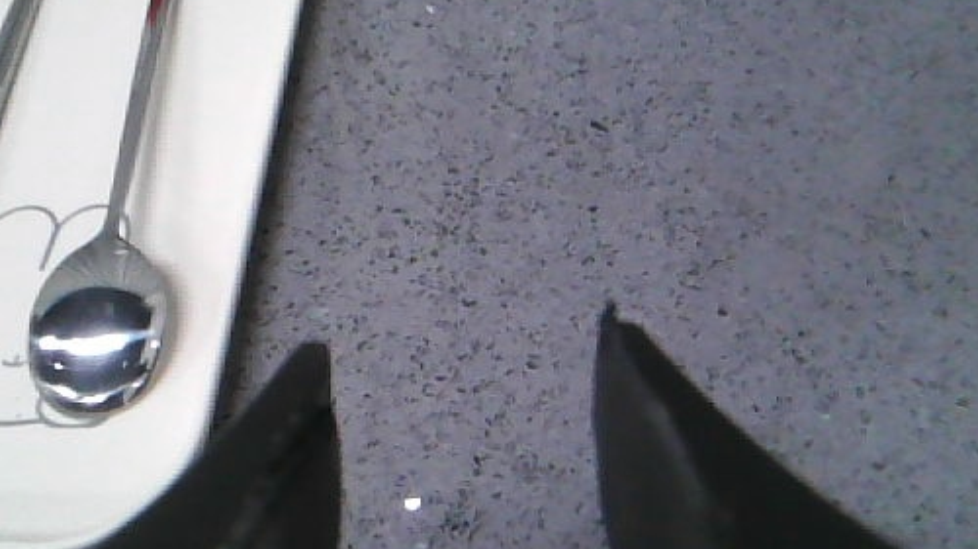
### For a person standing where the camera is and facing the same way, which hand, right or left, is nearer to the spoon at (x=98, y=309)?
Left.

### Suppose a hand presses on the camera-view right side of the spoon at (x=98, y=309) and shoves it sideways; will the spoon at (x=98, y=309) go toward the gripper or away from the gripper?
Away from the gripper.

